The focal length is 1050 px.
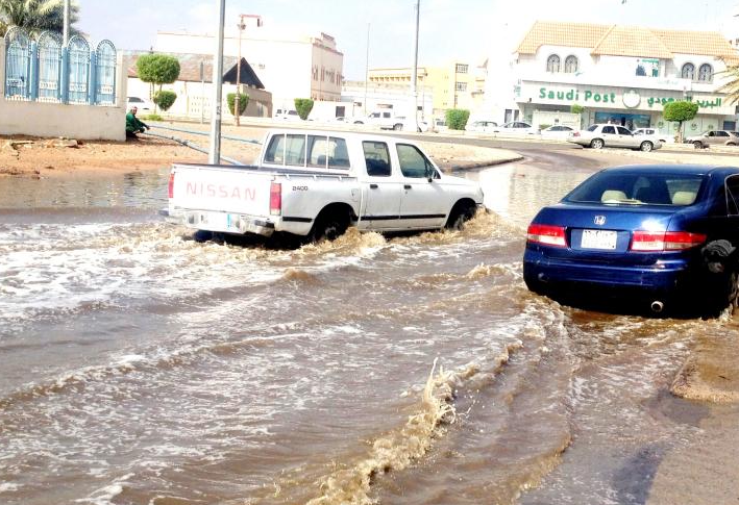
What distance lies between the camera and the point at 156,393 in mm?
6305

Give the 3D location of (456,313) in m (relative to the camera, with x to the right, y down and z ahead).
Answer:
(0.77, 0.55, 9.30)

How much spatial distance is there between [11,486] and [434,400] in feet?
8.14

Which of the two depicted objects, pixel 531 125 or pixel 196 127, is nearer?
pixel 196 127

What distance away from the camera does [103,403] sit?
19.8 ft

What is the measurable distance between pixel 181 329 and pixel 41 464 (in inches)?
126

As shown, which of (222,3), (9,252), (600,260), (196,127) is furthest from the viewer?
(196,127)

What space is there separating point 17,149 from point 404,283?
55.9 ft

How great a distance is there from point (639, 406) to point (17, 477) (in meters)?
3.64

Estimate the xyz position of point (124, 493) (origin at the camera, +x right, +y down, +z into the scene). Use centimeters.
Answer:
(-106, 104, 461)

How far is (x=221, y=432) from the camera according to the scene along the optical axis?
556 cm

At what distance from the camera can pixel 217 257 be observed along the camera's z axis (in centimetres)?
1186

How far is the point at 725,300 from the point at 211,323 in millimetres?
4418

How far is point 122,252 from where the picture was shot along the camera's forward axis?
11918 mm

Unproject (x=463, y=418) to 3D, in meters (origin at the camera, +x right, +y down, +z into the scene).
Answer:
(0.54, 0.95, 6.00)

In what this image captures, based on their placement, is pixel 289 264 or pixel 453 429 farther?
pixel 289 264

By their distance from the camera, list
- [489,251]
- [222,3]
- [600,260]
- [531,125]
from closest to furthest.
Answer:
[600,260]
[489,251]
[222,3]
[531,125]

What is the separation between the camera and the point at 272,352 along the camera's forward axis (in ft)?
24.6

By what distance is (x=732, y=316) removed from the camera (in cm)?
921

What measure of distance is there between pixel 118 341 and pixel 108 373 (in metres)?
0.98

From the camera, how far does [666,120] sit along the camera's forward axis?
73.6 meters

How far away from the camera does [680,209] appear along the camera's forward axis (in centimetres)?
893

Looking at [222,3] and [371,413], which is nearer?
[371,413]
